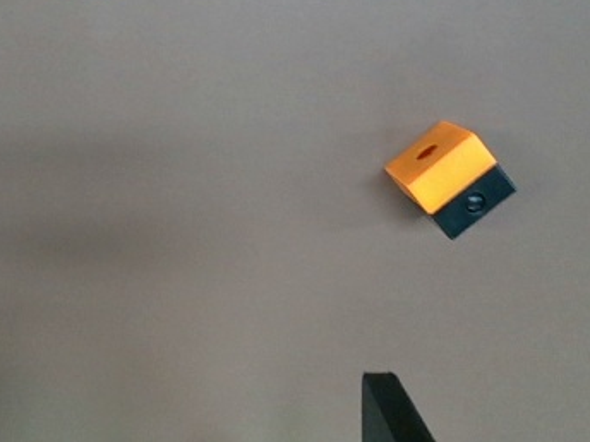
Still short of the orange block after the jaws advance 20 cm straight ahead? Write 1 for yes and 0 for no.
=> 1
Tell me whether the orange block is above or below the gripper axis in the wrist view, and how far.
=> up 0.3 cm
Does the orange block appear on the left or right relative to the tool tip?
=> right
